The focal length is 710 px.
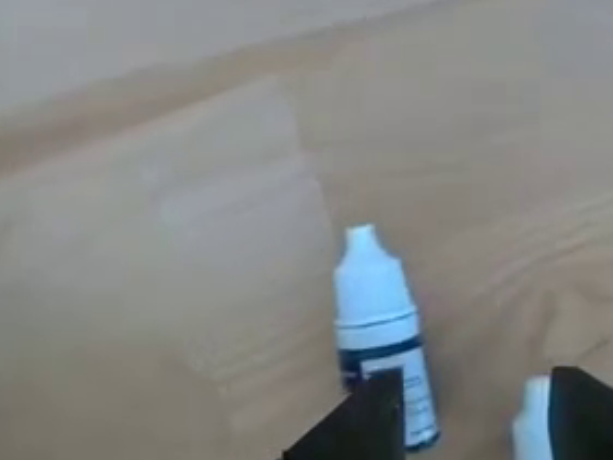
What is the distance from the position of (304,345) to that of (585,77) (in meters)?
0.089

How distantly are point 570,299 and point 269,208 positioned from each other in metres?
0.073

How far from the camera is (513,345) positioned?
0.159m

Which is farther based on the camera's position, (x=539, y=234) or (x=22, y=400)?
(x=22, y=400)

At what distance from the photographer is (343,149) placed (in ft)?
0.536

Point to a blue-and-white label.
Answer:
(415, 384)

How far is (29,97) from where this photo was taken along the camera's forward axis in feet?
0.578

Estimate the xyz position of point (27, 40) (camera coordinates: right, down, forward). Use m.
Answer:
(-0.063, -0.043, 0.175)

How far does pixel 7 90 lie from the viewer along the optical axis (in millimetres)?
177

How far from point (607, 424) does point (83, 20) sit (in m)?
0.145

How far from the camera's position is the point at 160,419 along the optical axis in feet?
0.577

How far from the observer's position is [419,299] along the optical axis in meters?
0.162

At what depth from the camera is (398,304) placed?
0.154m

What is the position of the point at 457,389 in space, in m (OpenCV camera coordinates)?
(0.036, 0.038, 0.162)

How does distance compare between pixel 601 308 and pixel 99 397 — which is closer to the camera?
pixel 601 308

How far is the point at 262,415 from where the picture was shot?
0.561 feet

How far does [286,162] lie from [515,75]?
0.056 meters

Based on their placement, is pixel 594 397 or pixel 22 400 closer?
pixel 594 397
